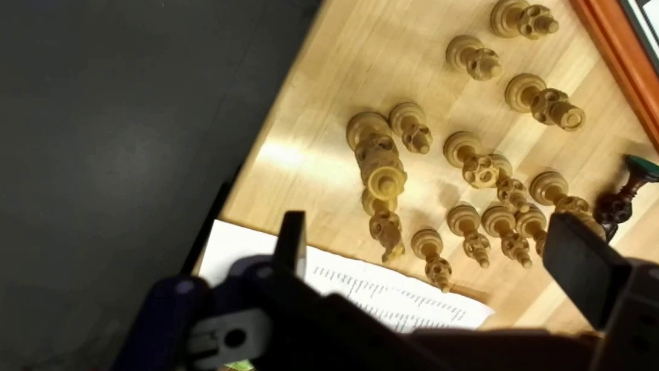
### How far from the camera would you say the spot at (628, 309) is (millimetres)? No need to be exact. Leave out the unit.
90

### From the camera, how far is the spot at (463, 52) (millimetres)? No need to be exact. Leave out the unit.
313

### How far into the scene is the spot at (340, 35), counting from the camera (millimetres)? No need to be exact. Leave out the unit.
323

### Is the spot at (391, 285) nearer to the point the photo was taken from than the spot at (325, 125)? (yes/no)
no

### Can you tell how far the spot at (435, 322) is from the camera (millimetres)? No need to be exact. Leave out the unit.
437

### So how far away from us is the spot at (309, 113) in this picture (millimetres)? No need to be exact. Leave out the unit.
349

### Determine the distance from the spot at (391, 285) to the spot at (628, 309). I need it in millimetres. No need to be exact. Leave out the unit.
336

